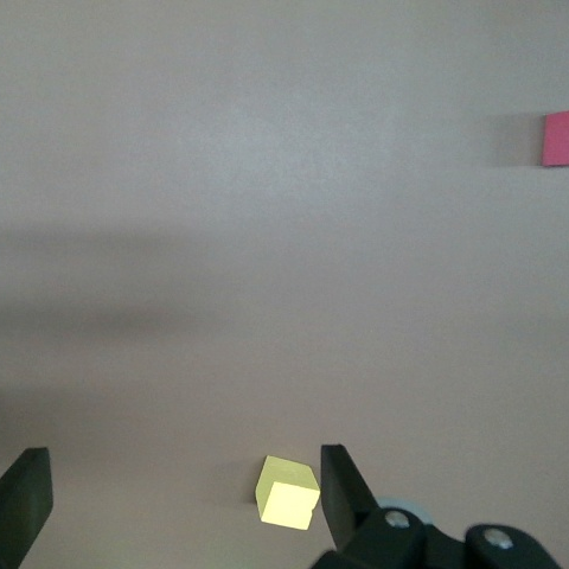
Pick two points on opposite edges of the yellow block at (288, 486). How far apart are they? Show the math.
Physical span ≈ 7.9 cm
Edges: (279, 524), (295, 462)
Apparent span = sqrt((295 - 279)^2 + (524 - 462)^2) = 64 px
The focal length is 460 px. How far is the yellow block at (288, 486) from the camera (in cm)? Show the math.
Distance = focal length * physical span / apparent span = 460 * 7.9 / 64 = 56.8 cm
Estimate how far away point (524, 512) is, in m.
0.657
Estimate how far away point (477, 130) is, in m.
0.543
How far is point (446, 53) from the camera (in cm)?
52.4
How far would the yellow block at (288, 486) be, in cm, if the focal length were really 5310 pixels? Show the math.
Distance = focal length * physical span / apparent span = 5310 * 7.9 / 64 = 655.5 cm
